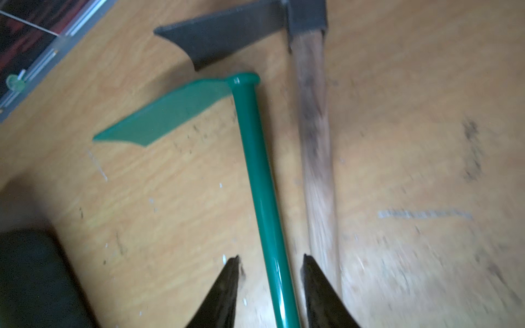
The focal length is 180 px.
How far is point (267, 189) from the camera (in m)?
0.157
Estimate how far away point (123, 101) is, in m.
0.223
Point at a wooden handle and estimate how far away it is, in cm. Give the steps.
Position in the image: (307, 43)
Edges: (302, 165), (332, 163)
Apparent size = √((332 − 302)² + (165 − 163)²) = 30 px
True size ≈ 2.3 cm
Depth = focal length × true size ÷ apparent size = 180 × 2.3 ÷ 30 = 13.8 cm
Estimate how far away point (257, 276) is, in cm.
18.5
